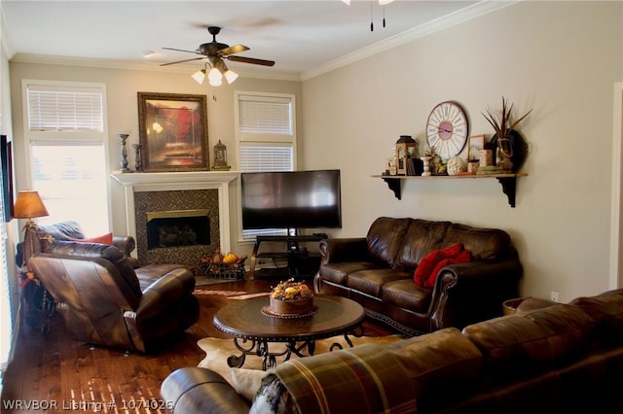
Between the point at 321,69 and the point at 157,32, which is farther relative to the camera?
the point at 321,69

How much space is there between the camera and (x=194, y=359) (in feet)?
12.5

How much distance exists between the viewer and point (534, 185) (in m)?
3.99

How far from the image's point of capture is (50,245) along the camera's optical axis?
3.94 metres

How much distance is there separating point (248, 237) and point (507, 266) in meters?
4.09

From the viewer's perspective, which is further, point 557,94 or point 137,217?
point 137,217

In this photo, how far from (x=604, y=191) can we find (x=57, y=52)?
233 inches

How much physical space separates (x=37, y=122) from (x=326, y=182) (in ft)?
12.2

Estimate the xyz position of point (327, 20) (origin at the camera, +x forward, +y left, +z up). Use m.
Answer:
(4.69, -0.16, 1.84)

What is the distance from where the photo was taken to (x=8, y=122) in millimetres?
5121

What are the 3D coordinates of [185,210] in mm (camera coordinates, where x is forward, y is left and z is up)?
(6734, 1787, -48)

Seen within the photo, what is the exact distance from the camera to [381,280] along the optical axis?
438cm

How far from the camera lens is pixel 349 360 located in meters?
1.31

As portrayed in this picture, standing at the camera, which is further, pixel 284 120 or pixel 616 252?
pixel 284 120

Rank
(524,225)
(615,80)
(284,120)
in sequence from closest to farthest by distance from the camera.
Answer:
(615,80)
(524,225)
(284,120)

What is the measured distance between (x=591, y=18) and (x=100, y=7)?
13.0ft

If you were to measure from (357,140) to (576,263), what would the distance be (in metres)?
3.20

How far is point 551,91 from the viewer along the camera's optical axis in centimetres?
384

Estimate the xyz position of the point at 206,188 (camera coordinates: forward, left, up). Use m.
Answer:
(6.84, 1.51, 0.27)

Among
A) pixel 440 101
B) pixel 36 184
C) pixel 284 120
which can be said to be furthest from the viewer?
pixel 284 120

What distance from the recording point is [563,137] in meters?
3.75

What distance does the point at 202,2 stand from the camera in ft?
13.4

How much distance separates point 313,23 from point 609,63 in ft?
8.68
